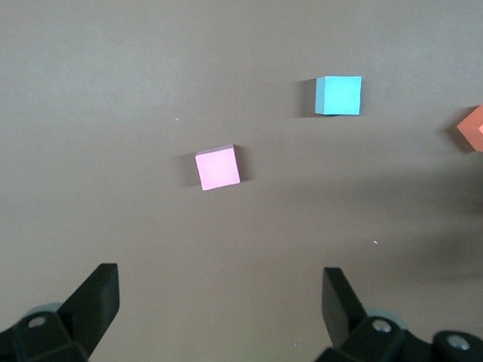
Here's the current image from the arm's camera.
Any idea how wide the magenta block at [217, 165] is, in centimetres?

6.2 centimeters

